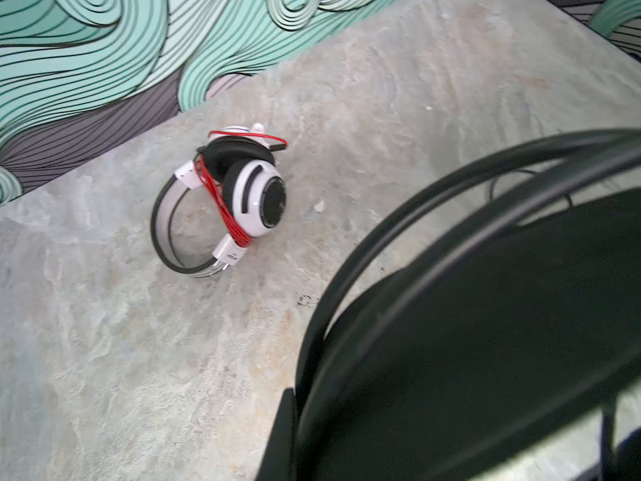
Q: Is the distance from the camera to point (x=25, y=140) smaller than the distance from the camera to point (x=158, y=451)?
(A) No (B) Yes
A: A
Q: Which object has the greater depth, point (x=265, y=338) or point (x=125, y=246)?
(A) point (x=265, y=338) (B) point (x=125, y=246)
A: B
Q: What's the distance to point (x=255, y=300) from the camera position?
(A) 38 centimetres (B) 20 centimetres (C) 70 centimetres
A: A
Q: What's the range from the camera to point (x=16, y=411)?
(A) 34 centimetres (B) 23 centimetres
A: A
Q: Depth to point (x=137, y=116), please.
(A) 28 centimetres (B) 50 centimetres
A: B
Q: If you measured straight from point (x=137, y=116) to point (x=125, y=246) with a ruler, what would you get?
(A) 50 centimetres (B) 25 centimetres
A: B
